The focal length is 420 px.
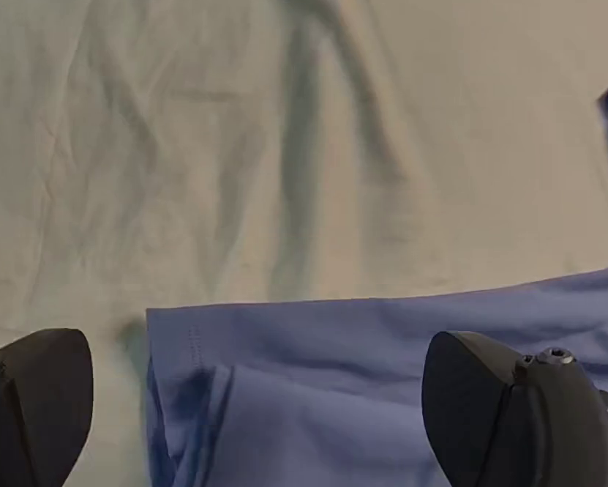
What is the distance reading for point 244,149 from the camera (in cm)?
19.8

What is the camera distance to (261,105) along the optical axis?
0.677 feet

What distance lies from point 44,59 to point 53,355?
187 mm

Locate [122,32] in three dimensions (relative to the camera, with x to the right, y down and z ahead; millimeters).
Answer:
(-105, -118, 202)

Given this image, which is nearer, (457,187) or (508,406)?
(508,406)

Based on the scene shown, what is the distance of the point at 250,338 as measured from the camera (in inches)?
6.74

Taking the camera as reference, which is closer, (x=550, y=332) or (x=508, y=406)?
(x=508, y=406)

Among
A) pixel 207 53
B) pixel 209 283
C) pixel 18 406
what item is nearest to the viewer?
pixel 18 406

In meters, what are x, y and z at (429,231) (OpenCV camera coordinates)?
(0.064, -0.005, 0.207)

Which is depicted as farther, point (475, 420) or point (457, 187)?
point (457, 187)

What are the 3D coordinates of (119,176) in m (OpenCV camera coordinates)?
(-0.087, -0.029, 0.182)

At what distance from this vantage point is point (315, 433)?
16.8 centimetres

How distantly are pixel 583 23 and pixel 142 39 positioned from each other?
382 mm

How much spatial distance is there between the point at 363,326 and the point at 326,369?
0.02 m

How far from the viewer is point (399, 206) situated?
0.21 metres

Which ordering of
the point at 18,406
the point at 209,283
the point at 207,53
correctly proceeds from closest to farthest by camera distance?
the point at 18,406 < the point at 209,283 < the point at 207,53

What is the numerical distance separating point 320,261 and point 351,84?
0.10 meters

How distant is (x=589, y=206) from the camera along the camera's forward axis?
23.6 cm

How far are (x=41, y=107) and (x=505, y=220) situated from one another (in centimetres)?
26.0

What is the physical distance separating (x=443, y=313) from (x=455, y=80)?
0.14 m

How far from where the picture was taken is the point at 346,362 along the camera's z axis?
178 millimetres

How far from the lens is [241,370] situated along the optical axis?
168 mm

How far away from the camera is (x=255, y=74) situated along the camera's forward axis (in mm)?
211
